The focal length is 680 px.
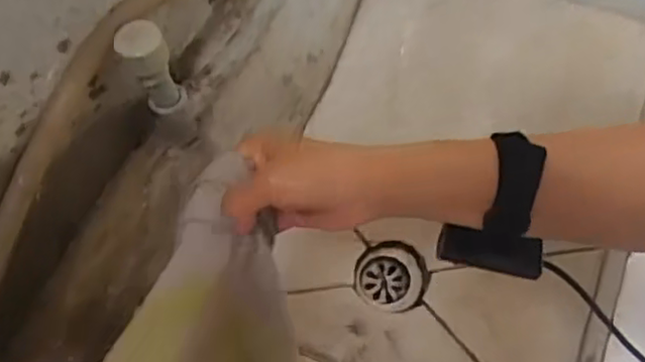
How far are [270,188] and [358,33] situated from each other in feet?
1.67

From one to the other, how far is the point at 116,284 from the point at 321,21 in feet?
1.20

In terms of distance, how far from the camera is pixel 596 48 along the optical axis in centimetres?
84.6

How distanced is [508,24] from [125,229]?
21.70 inches

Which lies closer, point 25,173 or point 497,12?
point 25,173

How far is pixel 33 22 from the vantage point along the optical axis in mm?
414

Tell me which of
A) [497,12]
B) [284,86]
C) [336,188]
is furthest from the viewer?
[497,12]

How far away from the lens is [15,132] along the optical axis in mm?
438

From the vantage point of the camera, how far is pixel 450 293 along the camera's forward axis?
71.4 centimetres

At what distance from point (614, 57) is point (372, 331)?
0.46m

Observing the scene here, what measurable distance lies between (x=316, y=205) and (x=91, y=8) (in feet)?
0.67

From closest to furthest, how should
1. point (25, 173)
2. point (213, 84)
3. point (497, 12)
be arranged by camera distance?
1. point (25, 173)
2. point (213, 84)
3. point (497, 12)

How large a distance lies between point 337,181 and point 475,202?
0.09m

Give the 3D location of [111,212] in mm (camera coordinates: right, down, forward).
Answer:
(-172, 26, 558)

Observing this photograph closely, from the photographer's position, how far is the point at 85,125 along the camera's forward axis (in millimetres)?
506

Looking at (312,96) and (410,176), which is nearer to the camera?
(410,176)

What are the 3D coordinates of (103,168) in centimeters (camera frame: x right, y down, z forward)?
(-17.4, -1.0, 54.4)

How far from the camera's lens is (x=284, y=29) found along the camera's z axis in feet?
2.27

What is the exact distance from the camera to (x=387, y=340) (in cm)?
70.6

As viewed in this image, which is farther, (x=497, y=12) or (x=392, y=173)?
(x=497, y=12)

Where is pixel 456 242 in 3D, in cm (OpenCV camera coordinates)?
(8.9, 4.1, 45.0)

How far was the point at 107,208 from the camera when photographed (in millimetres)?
555

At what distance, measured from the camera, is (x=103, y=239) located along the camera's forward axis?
559 mm
